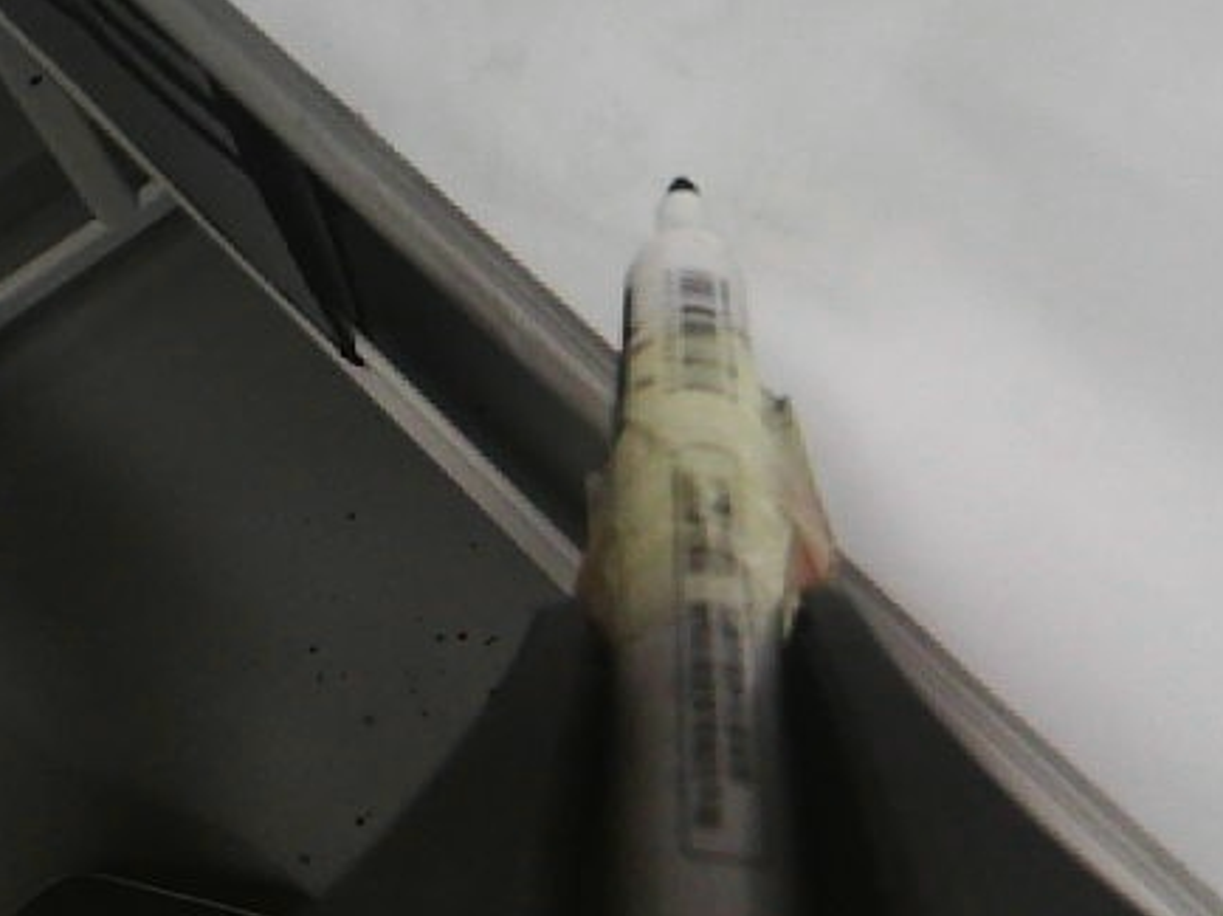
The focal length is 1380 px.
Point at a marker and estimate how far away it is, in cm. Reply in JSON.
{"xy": [708, 536], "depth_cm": 11.6}
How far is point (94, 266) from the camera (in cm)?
131.2
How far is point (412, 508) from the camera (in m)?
1.20
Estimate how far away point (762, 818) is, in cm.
9.3
